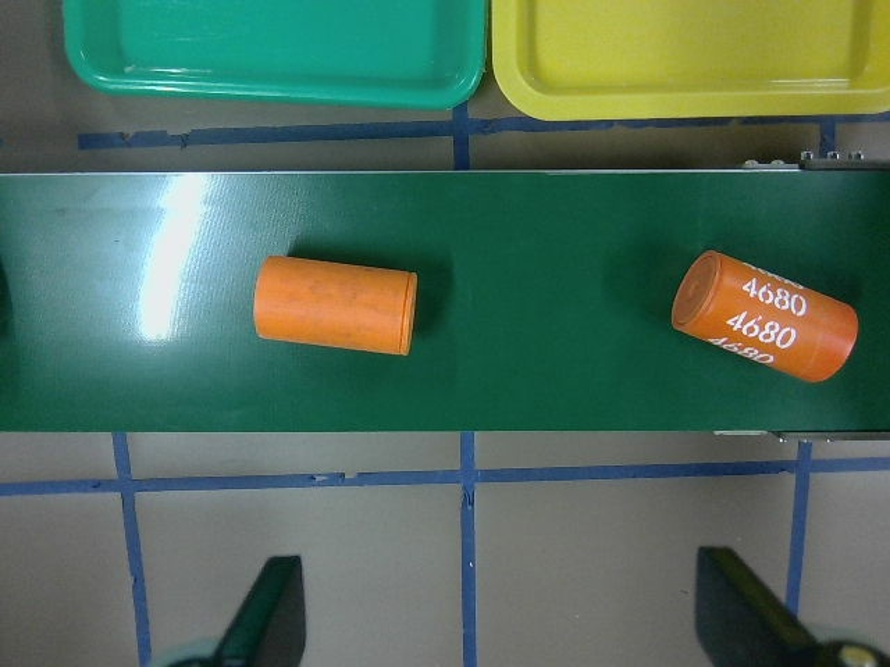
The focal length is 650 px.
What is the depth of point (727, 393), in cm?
37.3
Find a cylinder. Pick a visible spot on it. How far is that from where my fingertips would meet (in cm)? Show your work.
Where the fingertips would meet: pixel (495, 566), depth ≈ 16.0 cm
Cylinder: pixel (733, 305), depth ≈ 32.8 cm
Forward = object depth − fingertip depth = 32.8 − 16.0 = 16.8 cm
Right of the fingertips ≈ 13.3 cm
Down from the fingertips ≈ -7.2 cm
Total distance = √(forward² + right² + down²) = √(16.8² + 13.3² + (-7.2)²) = 22.6 cm
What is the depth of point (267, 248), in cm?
36.4
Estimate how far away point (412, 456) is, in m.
0.457
